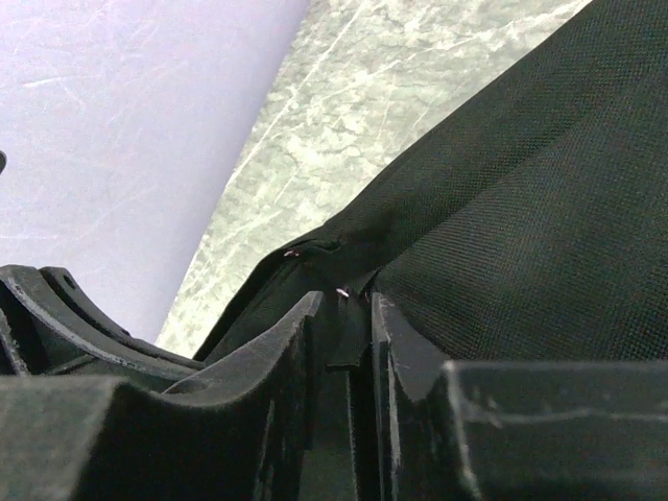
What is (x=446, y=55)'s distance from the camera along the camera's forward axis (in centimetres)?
30.5

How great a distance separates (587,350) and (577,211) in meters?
0.035

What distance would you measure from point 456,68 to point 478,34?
2.5cm

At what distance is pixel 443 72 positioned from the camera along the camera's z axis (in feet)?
0.996

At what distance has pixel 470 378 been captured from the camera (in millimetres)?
33

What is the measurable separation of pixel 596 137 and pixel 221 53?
1.337 ft

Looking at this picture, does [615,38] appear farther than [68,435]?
Yes

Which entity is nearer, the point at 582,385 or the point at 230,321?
the point at 582,385

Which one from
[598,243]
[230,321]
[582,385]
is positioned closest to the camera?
[582,385]

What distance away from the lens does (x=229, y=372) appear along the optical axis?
8.3cm

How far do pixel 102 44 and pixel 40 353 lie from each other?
0.325 meters

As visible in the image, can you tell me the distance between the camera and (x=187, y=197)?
1.577 ft

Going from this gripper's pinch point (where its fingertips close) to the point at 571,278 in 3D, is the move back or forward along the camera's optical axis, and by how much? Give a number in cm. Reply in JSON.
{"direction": "back", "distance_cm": 4.1}

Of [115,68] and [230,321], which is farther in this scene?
[115,68]

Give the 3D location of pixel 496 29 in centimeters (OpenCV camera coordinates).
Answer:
(10.4, -14.1, 28.0)

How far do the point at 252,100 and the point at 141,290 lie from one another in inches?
9.09

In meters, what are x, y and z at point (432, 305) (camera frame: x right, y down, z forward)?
(0.030, 0.017, 0.135)

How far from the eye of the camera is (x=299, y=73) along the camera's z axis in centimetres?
42.9

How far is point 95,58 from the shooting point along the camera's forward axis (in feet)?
1.281

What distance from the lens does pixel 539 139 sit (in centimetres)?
12.8

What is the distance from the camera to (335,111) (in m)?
0.376

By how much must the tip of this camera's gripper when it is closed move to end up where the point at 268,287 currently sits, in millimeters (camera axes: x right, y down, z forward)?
(-35, -1, 66)

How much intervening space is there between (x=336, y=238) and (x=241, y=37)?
345 mm

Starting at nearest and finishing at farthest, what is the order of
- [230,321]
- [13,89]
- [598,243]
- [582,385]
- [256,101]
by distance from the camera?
[582,385] < [598,243] < [230,321] < [13,89] < [256,101]

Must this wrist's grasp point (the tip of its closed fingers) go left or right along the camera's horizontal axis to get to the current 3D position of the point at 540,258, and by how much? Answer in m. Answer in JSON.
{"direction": "right", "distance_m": 0.049}

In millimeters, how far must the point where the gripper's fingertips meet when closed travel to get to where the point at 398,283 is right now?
18

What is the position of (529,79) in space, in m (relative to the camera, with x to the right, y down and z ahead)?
(0.061, -0.053, 0.136)
